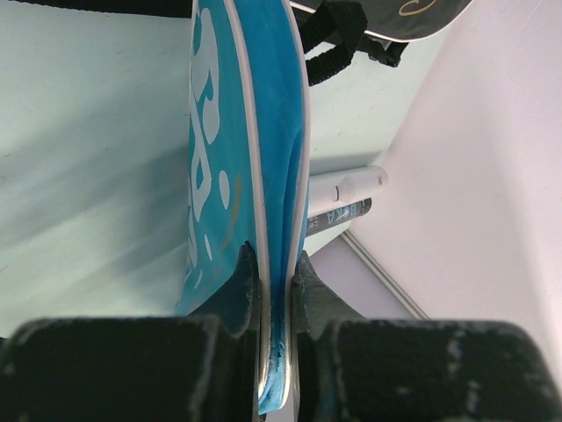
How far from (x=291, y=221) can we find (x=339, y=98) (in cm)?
38.7

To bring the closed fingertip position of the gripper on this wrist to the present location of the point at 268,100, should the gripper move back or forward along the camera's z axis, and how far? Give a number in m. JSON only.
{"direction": "back", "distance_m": 0.028}

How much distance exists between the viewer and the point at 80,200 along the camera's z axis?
29.6 cm

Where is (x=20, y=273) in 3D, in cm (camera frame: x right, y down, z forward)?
(-24.4, 5.5, 31.4)

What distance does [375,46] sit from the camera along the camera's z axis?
0.388m

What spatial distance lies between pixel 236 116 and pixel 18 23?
0.471 ft

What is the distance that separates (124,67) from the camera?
234 mm

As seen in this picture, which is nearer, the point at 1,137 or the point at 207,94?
the point at 207,94

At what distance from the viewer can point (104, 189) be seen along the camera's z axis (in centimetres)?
30.5

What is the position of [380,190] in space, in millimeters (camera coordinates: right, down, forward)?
(201, -49, 713)

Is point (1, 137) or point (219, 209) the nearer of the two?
point (219, 209)

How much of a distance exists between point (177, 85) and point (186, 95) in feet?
0.045

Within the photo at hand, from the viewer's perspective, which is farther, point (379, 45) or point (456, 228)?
point (456, 228)

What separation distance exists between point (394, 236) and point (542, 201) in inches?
16.20

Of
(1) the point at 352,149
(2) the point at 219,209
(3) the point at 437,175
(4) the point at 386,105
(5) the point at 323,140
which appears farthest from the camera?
(3) the point at 437,175

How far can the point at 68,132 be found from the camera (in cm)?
24.2

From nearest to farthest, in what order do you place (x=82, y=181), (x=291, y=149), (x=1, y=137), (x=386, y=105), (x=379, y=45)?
1. (x=291, y=149)
2. (x=1, y=137)
3. (x=82, y=181)
4. (x=379, y=45)
5. (x=386, y=105)

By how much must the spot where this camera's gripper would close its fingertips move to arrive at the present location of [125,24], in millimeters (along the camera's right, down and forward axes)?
(-98, -137, 64)

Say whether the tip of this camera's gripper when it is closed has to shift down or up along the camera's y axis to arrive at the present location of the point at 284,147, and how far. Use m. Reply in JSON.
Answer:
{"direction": "up", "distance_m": 0.040}

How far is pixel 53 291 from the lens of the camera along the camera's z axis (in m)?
0.362

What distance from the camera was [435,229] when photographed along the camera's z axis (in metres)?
0.786

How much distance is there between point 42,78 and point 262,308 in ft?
0.705

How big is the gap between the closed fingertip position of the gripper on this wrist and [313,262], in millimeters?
987

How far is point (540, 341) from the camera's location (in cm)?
70.7

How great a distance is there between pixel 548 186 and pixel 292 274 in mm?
587

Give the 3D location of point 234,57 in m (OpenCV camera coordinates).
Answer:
(-0.020, -0.062, 0.136)

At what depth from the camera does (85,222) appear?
1.048ft
